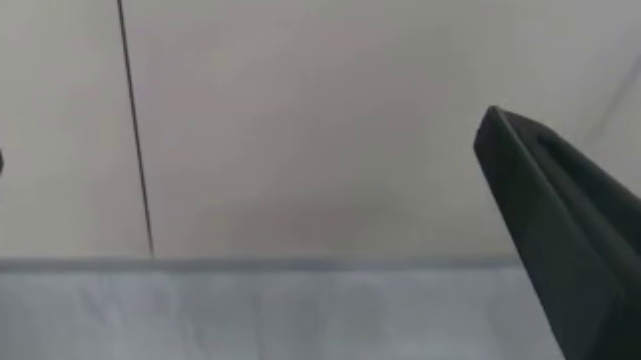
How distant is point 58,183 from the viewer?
0.572 metres

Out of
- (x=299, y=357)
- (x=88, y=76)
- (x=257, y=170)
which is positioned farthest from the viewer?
(x=299, y=357)

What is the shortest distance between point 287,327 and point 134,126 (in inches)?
15.25

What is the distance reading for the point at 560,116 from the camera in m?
0.587

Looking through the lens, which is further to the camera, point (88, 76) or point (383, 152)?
point (383, 152)

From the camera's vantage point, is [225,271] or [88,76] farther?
[225,271]

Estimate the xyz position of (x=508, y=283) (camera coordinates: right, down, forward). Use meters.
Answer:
(0.234, 0.131, 0.887)

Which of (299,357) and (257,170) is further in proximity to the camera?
(299,357)

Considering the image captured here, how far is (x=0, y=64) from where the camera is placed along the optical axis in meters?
0.448

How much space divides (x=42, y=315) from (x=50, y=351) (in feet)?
0.174

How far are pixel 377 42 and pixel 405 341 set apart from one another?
44.9 cm

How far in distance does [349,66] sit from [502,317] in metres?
0.478

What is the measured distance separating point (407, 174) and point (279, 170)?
0.121 m

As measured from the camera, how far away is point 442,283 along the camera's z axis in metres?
0.879

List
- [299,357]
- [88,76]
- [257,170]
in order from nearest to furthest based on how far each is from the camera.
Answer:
[88,76]
[257,170]
[299,357]

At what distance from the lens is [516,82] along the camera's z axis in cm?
54.5

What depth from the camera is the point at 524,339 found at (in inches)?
33.05

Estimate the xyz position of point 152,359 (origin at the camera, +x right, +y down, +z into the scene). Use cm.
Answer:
(-20.4, 21.8, 76.4)

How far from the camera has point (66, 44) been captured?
0.443m

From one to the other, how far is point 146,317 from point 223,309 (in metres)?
0.100

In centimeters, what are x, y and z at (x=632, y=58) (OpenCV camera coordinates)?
(23.5, -9.4, 54.3)

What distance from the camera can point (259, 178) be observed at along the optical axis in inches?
23.72

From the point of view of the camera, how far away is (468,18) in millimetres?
482
